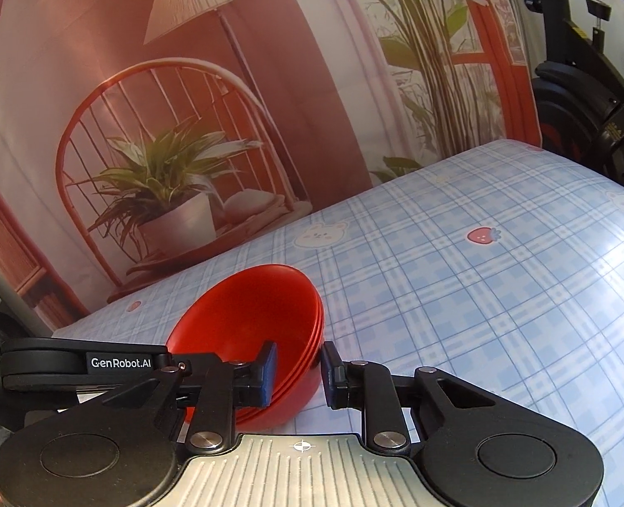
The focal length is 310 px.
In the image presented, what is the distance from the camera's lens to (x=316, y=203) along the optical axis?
0.539m

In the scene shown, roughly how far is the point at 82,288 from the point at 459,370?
27.37 inches

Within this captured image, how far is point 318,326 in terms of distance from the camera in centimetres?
14.0

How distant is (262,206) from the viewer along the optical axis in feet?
1.713

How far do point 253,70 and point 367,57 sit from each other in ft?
0.569

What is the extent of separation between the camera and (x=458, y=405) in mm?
70

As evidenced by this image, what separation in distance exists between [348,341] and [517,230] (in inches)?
6.93

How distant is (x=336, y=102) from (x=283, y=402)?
44.2 cm

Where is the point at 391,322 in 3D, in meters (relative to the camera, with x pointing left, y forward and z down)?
(-0.057, 0.214, 0.049)

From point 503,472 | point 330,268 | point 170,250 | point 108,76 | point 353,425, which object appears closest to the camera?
point 503,472

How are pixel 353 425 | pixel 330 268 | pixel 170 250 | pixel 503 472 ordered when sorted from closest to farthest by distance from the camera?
pixel 503 472 → pixel 353 425 → pixel 330 268 → pixel 170 250

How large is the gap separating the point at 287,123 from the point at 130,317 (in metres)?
0.370

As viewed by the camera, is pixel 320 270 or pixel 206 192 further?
pixel 206 192

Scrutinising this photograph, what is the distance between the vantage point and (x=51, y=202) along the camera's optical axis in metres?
0.434

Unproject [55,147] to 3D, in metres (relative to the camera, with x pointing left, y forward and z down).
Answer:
(0.445, 0.385, -0.198)

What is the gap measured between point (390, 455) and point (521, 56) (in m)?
0.667

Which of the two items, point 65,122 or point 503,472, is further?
point 65,122

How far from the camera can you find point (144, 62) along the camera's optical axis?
35.5 cm

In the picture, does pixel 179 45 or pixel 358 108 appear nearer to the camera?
pixel 179 45

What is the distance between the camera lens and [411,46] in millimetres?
399

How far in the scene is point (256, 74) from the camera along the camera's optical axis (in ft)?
1.322

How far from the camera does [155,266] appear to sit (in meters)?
0.543

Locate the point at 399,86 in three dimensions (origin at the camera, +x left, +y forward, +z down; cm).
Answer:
(-14.2, 43.5, -26.9)
